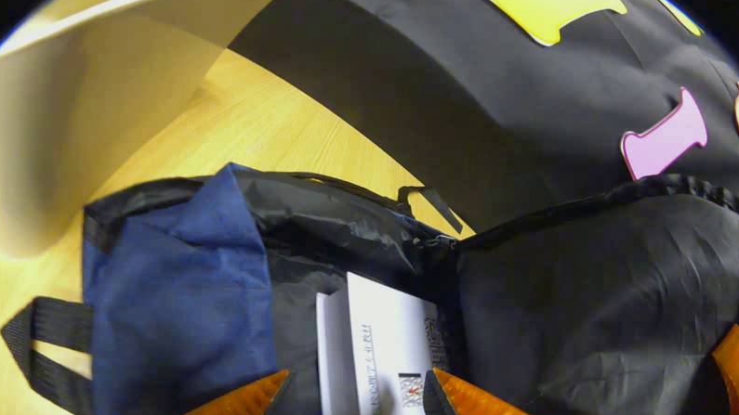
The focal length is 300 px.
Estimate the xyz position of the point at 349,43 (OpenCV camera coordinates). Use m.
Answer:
(-0.025, -0.270, 0.358)

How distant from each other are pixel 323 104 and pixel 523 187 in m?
0.37

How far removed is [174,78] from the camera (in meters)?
0.15

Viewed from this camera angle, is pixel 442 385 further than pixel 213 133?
No

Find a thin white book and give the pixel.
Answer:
(379,394)

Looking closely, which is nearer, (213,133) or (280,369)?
(280,369)

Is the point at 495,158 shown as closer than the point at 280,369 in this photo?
No

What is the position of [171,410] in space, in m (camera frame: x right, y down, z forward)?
(-0.088, 0.094, 0.075)

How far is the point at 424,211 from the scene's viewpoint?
45.7 centimetres

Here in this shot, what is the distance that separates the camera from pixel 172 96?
16.9cm

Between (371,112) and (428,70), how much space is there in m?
0.12

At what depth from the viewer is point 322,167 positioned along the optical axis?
33.0 cm

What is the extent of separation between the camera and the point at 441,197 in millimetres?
525

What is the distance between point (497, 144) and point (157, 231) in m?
0.46

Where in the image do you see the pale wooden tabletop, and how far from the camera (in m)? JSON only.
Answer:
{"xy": [235, 134], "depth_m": 0.254}

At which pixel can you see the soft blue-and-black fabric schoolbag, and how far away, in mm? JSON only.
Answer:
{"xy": [179, 310], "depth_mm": 107}

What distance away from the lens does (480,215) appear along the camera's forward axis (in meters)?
0.54

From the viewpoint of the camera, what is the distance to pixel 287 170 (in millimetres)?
279

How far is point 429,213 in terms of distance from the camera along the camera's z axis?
467 mm

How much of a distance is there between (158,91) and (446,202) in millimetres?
487
